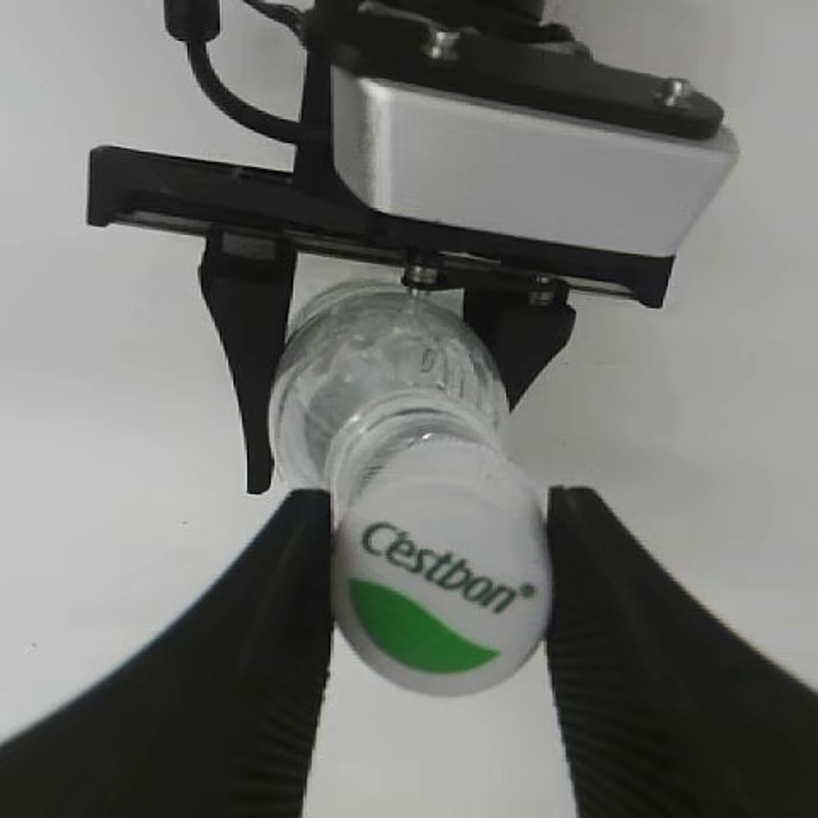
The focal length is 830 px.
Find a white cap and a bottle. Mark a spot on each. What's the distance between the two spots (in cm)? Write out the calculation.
White cap: pixel (440, 554), depth ≈ 10.6 cm
Bottle: pixel (449, 614), depth ≈ 10.7 cm
Gap in the image plane ≈ 0.8 cm
Depth gap = 10.7 - 10.6 = 0.1 cm
Total distance = √(gap in the image plane² + depth gap²) = √(0.8² + 0.1²) = 0.8 cm
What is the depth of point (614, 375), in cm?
31.5
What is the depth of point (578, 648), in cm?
10.1
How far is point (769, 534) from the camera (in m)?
0.33
